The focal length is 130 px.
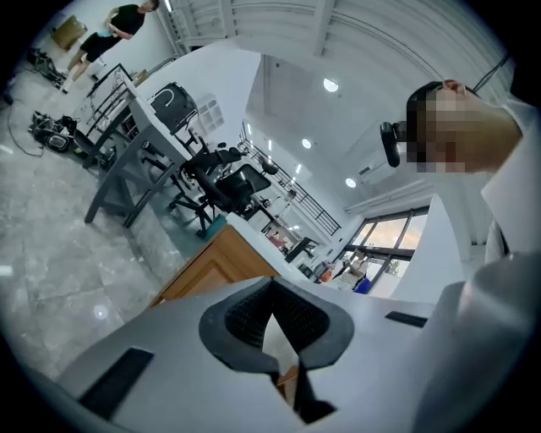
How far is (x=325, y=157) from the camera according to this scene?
610.2cm

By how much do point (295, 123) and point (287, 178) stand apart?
3.150m

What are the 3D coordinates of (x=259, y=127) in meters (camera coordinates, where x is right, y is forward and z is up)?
(-0.773, 8.023, 6.153)

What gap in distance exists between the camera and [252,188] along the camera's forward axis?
4.152 ft

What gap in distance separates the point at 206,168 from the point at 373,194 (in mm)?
6883

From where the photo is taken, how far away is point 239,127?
174.43 inches

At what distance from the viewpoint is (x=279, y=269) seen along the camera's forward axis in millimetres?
339

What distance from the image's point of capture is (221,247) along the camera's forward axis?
13.55 inches

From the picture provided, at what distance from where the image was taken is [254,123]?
7953mm

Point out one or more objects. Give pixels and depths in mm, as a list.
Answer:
- cabinet [211,262]: 339 mm

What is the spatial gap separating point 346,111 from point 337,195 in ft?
15.726

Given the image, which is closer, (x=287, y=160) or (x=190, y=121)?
(x=190, y=121)

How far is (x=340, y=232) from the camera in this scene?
6452 mm

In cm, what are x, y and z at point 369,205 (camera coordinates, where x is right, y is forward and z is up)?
(482.5, 523.1, 41.6)

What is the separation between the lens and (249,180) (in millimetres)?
1211

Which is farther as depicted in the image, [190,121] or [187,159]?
[190,121]

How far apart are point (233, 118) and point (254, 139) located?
4466 mm

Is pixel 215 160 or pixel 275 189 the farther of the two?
pixel 275 189
